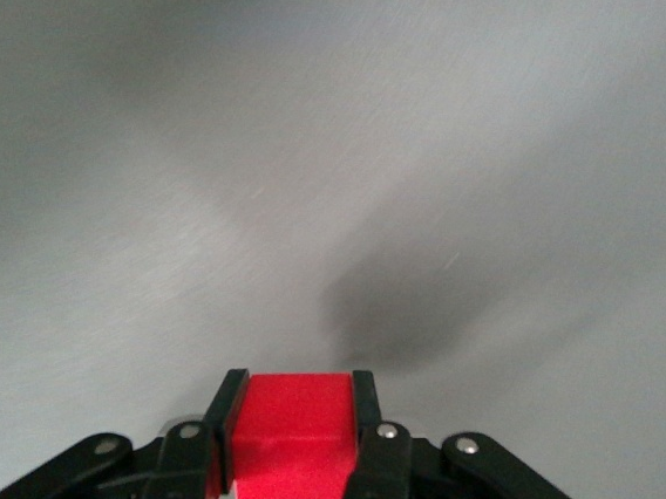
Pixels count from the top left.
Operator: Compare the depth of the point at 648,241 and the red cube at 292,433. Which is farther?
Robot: point at 648,241
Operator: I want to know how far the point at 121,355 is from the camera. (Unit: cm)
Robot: 20.2
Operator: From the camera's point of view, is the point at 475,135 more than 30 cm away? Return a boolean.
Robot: False
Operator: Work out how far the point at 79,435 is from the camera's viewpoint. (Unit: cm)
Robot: 20.9
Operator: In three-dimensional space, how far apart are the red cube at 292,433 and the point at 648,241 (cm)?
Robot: 16.3
